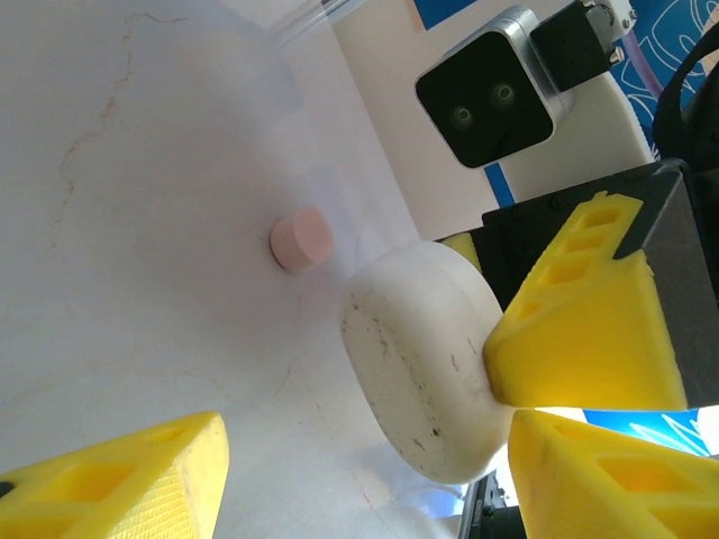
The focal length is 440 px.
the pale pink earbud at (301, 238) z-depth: 30.6 centimeters
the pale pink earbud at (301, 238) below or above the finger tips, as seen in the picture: Above
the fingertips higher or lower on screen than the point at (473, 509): Higher
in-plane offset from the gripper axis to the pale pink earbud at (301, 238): Left 4.4 centimeters; down 4.2 centimeters
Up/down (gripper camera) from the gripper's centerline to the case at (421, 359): Up
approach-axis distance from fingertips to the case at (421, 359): 0.5 centimeters
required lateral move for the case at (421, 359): Right
